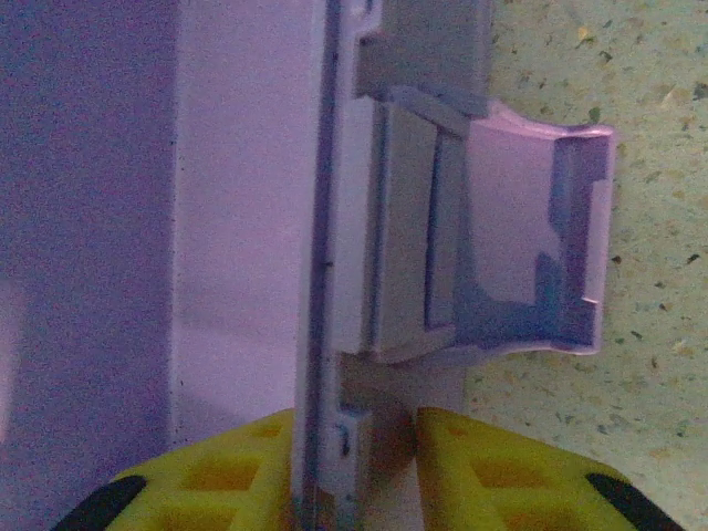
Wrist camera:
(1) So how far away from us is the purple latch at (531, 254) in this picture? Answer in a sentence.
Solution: That's 0.108m.
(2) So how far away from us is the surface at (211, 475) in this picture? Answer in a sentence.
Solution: That's 0.070m.
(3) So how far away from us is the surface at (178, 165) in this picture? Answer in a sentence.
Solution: That's 0.200m.
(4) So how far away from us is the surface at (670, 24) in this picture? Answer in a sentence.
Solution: That's 0.093m.
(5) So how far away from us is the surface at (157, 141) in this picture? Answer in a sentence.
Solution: That's 0.194m.
